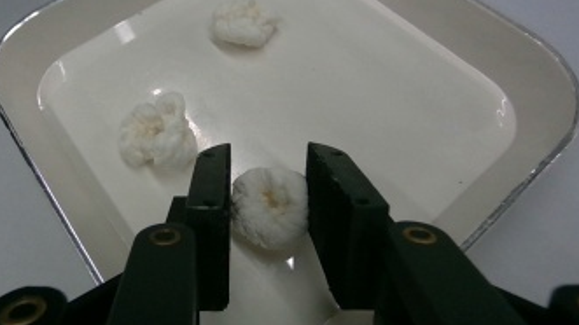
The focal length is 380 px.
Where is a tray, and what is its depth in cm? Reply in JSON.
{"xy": [16, 53], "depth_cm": 13.6}
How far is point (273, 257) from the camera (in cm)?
10.8
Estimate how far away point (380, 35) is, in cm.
14.7
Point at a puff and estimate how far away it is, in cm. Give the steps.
Pixel: (270, 203)
Edge pixels: (269, 166), (269, 250)
Apparent size = 250 - 166 = 84 px
Real size ~ 2.0 cm
Distance from the camera = focal length * real size / apparent size = 380 * 2.0 / 84 = 9.0 cm
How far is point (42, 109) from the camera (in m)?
0.138
